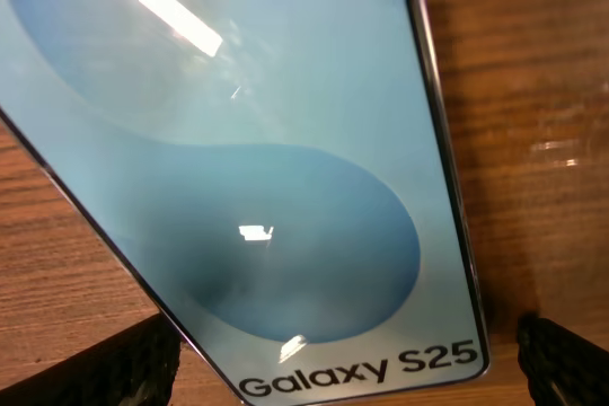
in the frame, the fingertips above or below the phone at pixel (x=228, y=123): below
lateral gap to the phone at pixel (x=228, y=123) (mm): left by 20
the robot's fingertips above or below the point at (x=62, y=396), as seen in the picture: above
